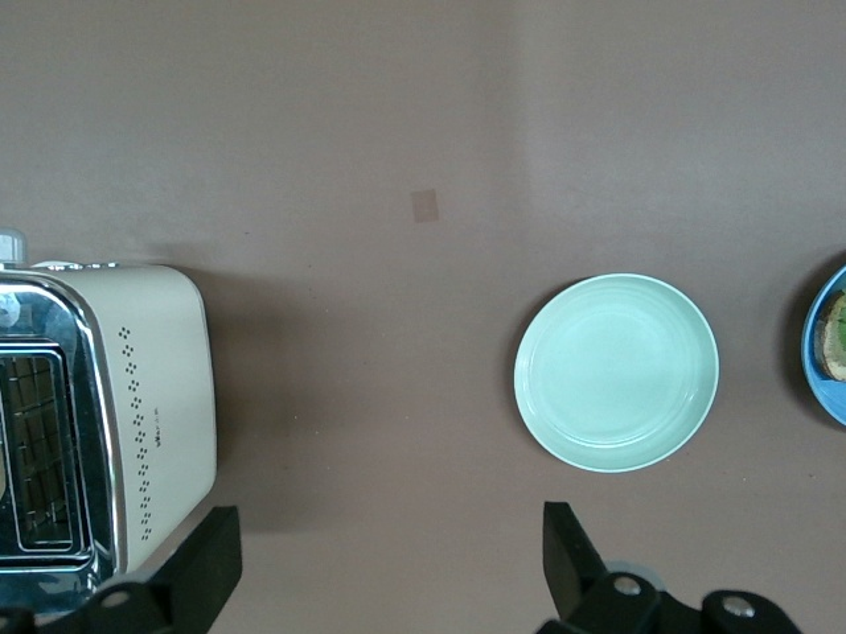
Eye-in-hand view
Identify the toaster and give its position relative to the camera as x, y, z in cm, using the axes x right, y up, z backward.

(-21.7, -8.9, -34.7)

